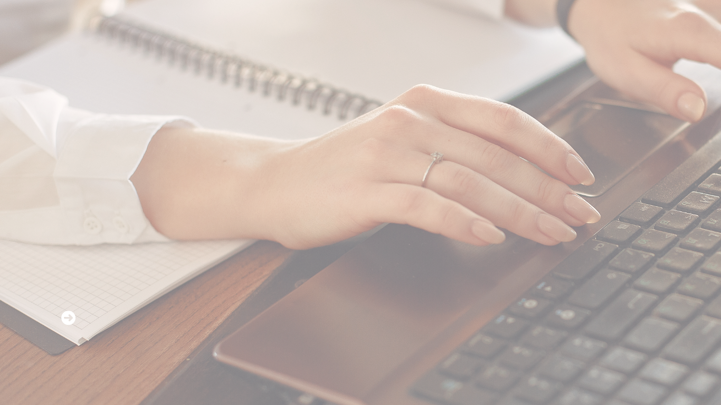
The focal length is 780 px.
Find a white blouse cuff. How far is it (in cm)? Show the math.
Pixel: (106, 179)
Edge pixels: (93, 243), (120, 115)
Apparent span = √((120 - 93)² + (243 - 115)²) = 131 px
Real span ≈ 5.8 cm
Depth = focal length · real span / apparent span = 780 · 5.8 / 131 = 34.5 cm
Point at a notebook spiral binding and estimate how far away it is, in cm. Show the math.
Pixel: (235, 70)
Edge pixels: (92, 25), (380, 104)
Apparent span = √((380 - 92)² + (104 - 25)²) = 299 px
Real span ≈ 18.0 cm
Depth = focal length · real span / apparent span = 780 · 18.0 / 299 = 47.0 cm
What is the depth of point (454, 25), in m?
0.512
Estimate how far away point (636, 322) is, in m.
0.244
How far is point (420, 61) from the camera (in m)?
0.457
